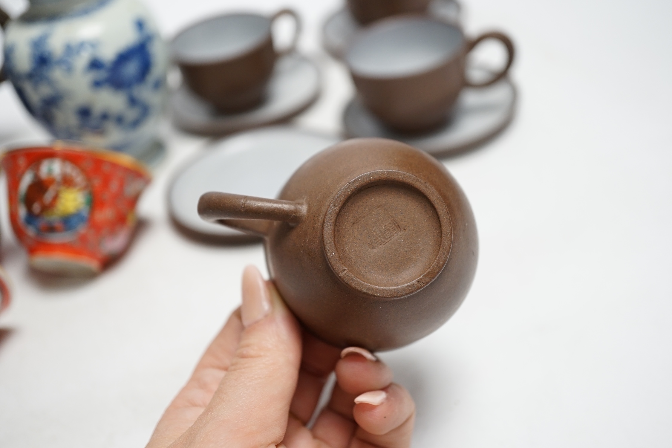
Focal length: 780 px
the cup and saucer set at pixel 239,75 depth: 0.500 meters.
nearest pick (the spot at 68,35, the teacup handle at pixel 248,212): The teacup handle at pixel 248,212.
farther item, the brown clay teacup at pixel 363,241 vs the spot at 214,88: The spot at 214,88.
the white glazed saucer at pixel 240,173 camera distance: 0.462 meters.
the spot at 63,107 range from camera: 0.458 meters.
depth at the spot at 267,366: 0.313 meters.
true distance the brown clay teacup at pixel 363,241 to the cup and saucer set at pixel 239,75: 0.241 meters.
